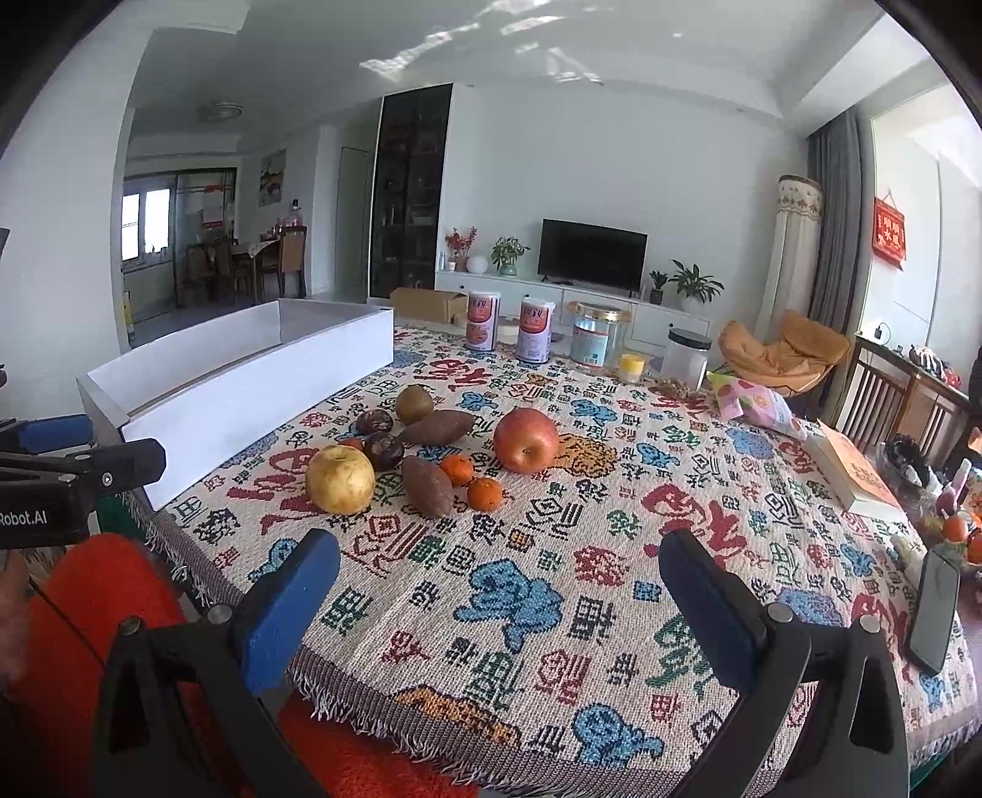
Please tell me the depth of the yellow fruit at 339,472 as seen from the camera. I need it in cm. Use a full sentence. From the viewpoint of this photo, the yellow fruit at 339,472 is 29.0 cm away.
farther from camera: the white-walled box or the brownish-green fruit at 414,402? Use a full sentence. As for the white-walled box and the brownish-green fruit at 414,402, the farther away is the brownish-green fruit.
Planning a pinch grasp on the red apple: how wide is it? I need it in cm. Use a full sentence. The estimated width of the red apple is 6.6 cm.
Quick check: how far is the sweet potato at 428,486 from the red apple at 526,436? I need it in cm. Use a full sentence. Taking depth into account, the sweet potato at 428,486 and the red apple at 526,436 are 11.2 cm apart.
What distance is the red apple from the camera at? I need it in cm. Use a full sentence. The distance between the camera and the red apple comes out to 36.7 cm.
